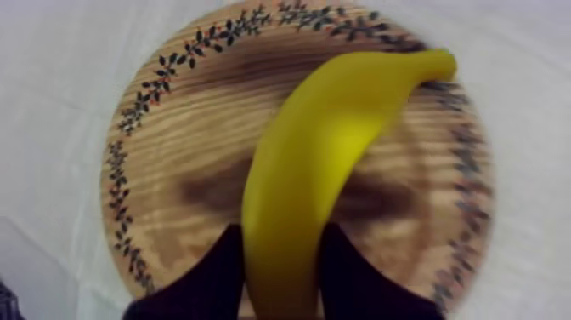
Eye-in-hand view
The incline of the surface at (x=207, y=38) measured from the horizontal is 4 deg.
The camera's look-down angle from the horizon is 80 deg.
